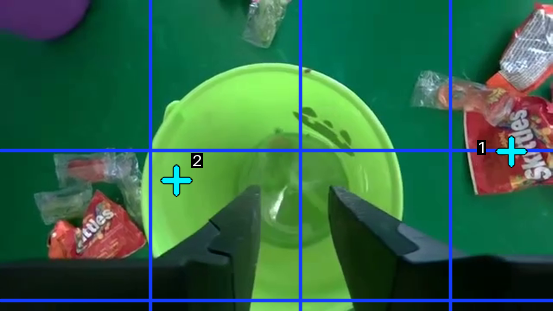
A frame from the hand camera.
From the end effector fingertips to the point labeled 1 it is 20.7 centimeters.
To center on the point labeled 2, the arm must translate left.
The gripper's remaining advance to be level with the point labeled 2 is 7.7 centimeters.
